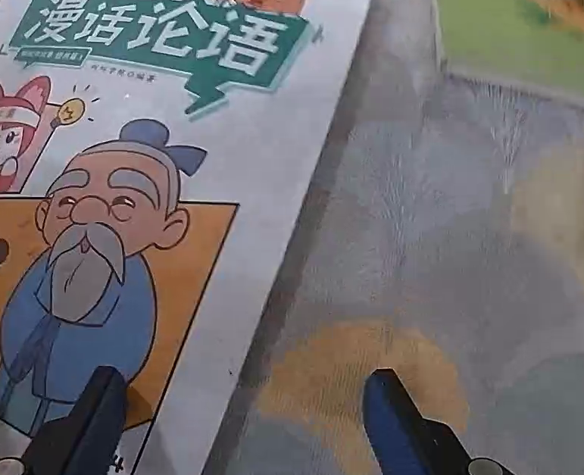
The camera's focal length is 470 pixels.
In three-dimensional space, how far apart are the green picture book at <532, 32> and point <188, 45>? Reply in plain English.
The distance from the green picture book at <532, 32> to point <188, 45> is 126 millimetres.
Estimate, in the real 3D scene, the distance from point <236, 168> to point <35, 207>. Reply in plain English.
The vector from point <236, 168> to point <35, 207> has a length of 66 millimetres.
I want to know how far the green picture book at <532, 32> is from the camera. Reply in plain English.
From the viewpoint of this photo, the green picture book at <532, 32> is 146 millimetres away.
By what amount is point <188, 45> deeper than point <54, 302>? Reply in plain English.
Along the viewing axis, point <188, 45> lies beyond point <54, 302> by 27 millimetres.
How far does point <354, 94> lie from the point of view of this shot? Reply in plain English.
Seen from the camera, point <354, 94> lies at a depth of 147 millimetres.
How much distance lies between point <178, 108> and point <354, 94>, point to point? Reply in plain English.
As the crow flies, point <178, 108> to point <354, 94> is 57 millimetres.
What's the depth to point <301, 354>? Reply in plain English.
Point <301, 354> appears at a camera distance of 120 millimetres.
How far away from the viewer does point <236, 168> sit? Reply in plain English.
The distance from the camera to point <236, 168> is 133 millimetres.
